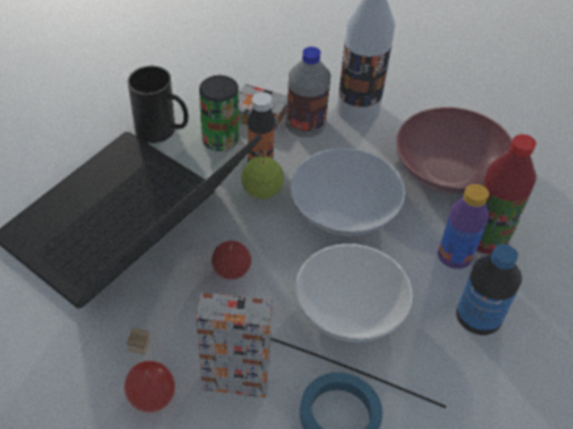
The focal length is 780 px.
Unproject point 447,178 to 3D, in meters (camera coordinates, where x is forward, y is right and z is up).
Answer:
(1.325, 0.257, 0.058)

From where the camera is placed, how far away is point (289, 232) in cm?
124.4

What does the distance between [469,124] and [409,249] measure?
10.73 inches

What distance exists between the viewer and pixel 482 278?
106.5 centimetres

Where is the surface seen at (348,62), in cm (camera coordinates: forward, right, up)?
(131.9, 9.9, 25.0)

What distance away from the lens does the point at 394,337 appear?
113.0 centimetres

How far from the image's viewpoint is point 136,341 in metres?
1.07

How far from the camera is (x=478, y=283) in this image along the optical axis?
106.9cm

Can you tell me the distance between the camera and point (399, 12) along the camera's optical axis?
5.304ft

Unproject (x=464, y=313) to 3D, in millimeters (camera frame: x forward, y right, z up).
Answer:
(1129, 242, -138)

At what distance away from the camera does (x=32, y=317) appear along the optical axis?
3.667 feet

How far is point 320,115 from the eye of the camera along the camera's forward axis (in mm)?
1351

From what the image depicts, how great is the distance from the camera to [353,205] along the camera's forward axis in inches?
50.35

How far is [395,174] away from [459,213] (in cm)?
15.3

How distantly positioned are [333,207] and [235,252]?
209mm
